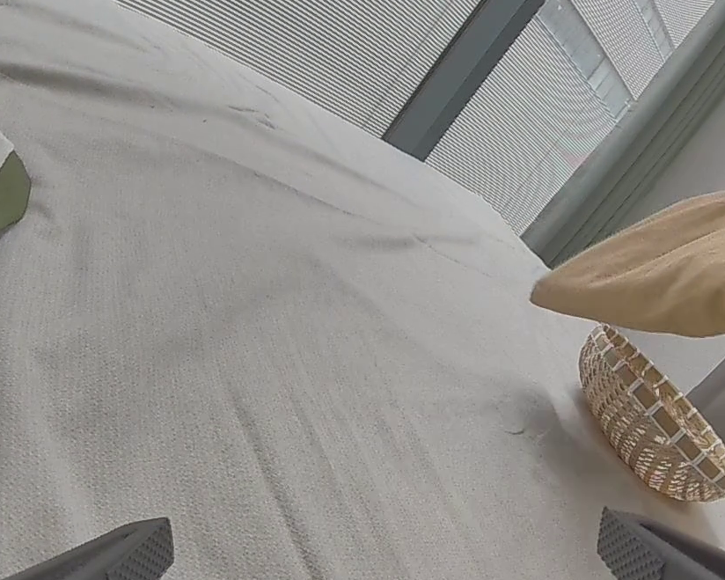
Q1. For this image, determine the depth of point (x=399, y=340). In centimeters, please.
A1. 37.4

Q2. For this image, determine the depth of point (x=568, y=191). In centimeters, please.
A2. 170.3

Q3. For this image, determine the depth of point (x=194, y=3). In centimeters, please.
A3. 95.4

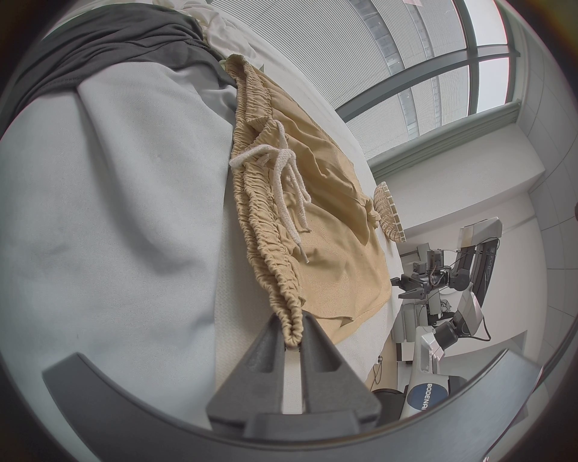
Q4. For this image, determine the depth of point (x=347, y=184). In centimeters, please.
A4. 19.8

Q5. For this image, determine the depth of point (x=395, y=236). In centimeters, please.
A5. 53.5

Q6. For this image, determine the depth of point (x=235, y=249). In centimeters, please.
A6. 10.8

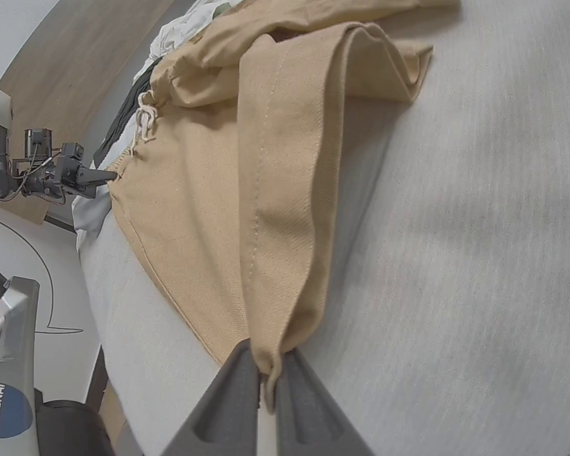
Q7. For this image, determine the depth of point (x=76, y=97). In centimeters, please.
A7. 72.6

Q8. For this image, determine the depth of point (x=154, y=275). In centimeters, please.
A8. 19.3

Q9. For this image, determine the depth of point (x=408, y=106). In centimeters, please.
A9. 10.6

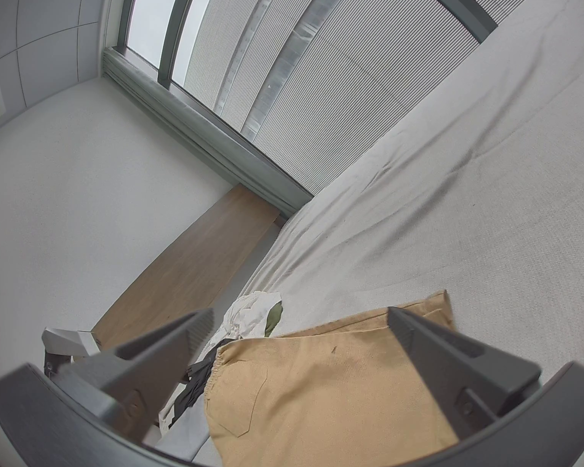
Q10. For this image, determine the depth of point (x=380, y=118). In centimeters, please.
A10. 85.8

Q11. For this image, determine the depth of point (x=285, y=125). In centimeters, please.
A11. 111.8

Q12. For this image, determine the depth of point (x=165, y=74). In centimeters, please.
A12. 112.1

